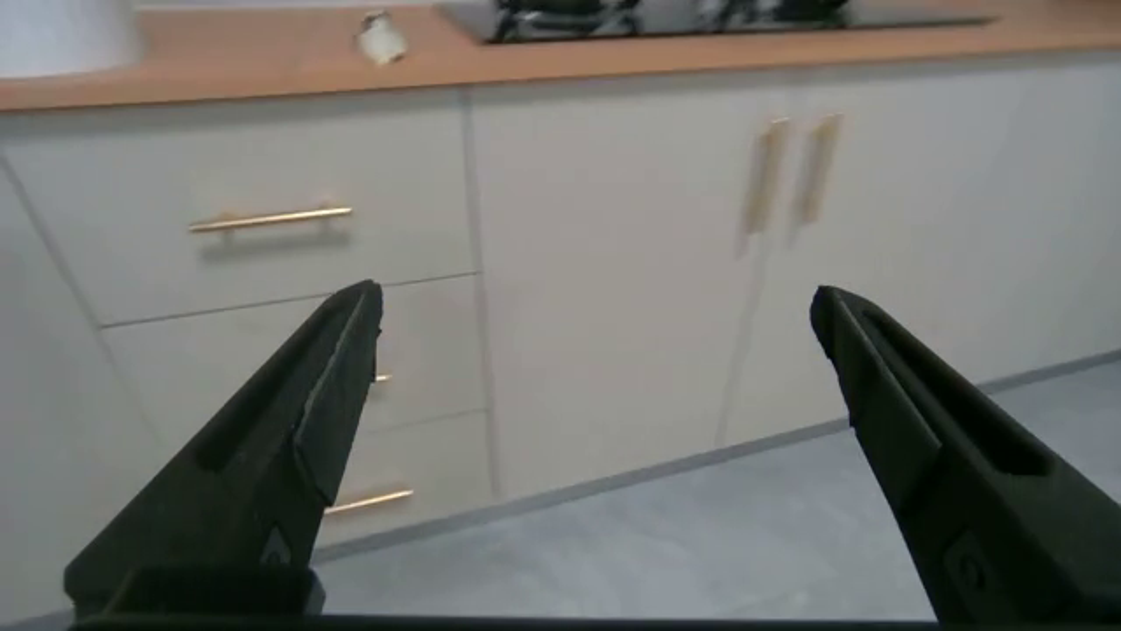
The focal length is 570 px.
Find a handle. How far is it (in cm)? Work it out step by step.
Position in the image: (827, 130)
Edges: (806, 224), (830, 114)
Size in pixels = √((830 - 806)² + (224 - 114)²) = 113 px
Real size ≈ 16.5 cm
Depth = focal length · real size / size in pixels = 570 · 16.5 / 113 = 83.2 cm
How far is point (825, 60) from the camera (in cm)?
71.3
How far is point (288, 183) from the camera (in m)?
0.596
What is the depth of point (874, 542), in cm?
101.9
